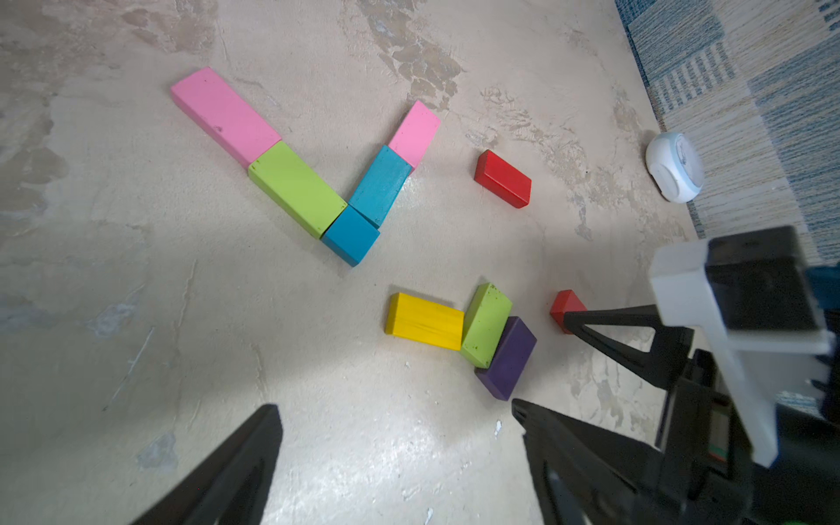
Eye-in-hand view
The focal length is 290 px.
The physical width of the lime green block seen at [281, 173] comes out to 3 cm.
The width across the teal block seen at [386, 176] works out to 3 cm.
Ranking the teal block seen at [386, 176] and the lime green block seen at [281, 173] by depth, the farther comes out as the teal block.
